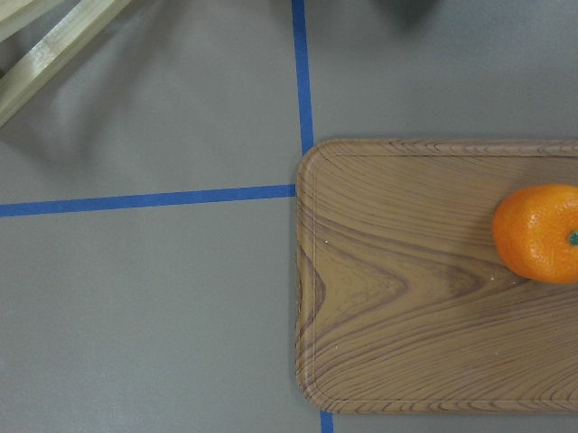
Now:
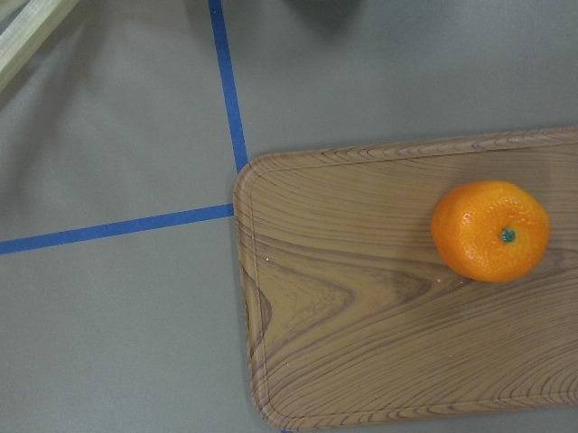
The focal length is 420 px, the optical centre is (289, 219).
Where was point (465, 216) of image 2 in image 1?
[534, 215]
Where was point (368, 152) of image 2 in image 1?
[435, 146]
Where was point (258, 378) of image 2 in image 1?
[306, 357]
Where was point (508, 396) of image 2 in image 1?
[549, 398]
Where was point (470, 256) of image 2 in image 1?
[536, 255]
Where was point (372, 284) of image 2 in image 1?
[427, 276]
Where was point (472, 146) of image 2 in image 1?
[538, 150]
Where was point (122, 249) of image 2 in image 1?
[182, 219]
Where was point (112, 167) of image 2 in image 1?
[180, 137]
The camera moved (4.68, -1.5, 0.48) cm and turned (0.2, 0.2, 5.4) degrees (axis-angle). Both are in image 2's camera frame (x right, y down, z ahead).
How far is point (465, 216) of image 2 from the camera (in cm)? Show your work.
Match in image 1: (534, 215)
Lens distortion: small
With the camera's turn undone = (534, 215) rotated by (-0.2, -0.2, -5.4) degrees = (531, 194)
Parallax in x = 531 - 465 = 66 px
Pixels from centre = 531 - 289 = 242 px
Depth = (focal length * move right - pixels from centre * move ahead) / parallax = (420 * 4.68 - 242 * 0.48) / 66 = (1965.6 - 116.16) / 66 = 1849.44 / 66 = 28.0 cm
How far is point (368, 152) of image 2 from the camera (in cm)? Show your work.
Match in image 1: (435, 146)
Lens distortion: small
With the camera's turn undone = (435, 146) rotated by (-0.2, -0.2, -5.4) degrees = (426, 134)
Parallax in x = 426 - 368 = 58 px
Pixels from centre = 426 - 289 = 137 px
Depth = (focal length * move right - pixels from centre * move ahead) / parallax = (420 * 4.68 - 137 * 0.48) / 58 = (1965.6 - 65.76) / 58 = 1899.84 / 58 = 32.8 cm
